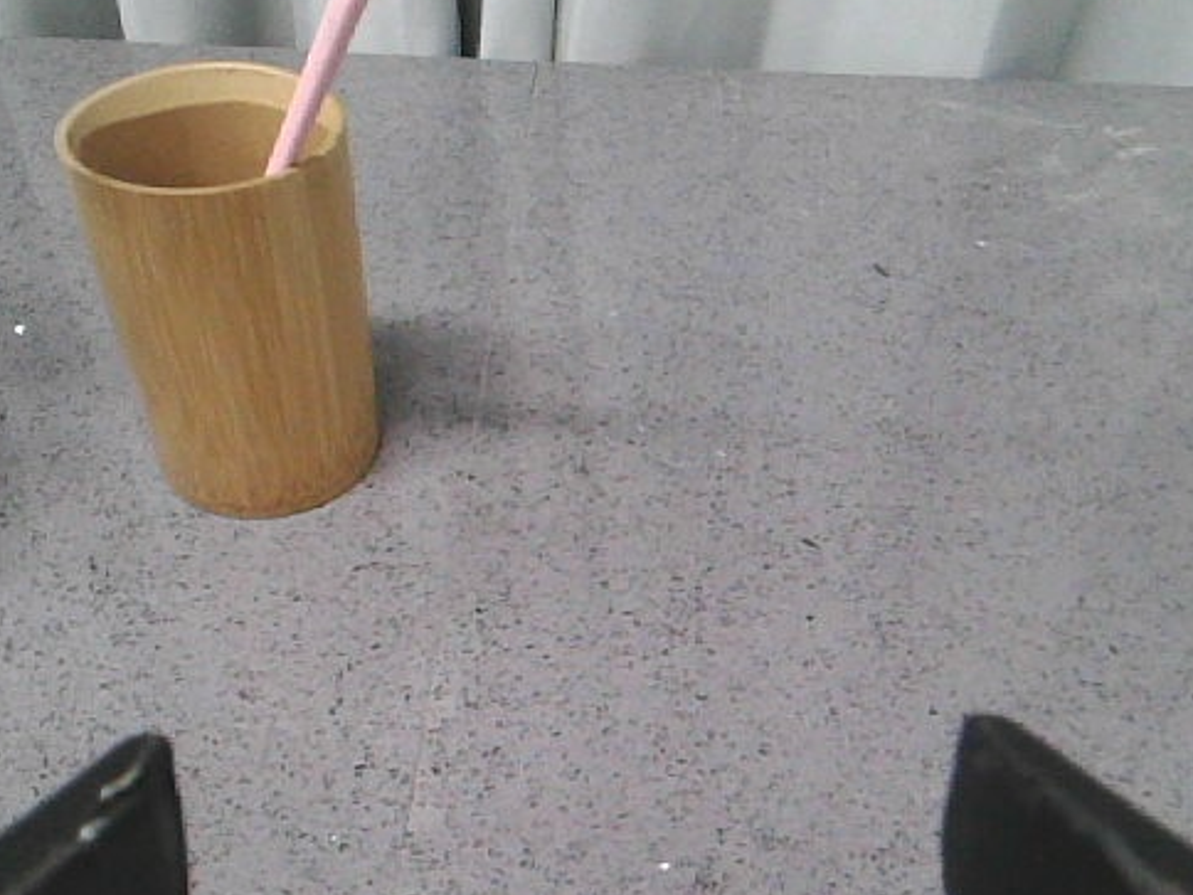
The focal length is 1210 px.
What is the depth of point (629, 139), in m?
0.618
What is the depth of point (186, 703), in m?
0.365
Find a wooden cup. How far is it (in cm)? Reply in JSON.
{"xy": [232, 279], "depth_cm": 34.7}
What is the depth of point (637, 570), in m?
0.407
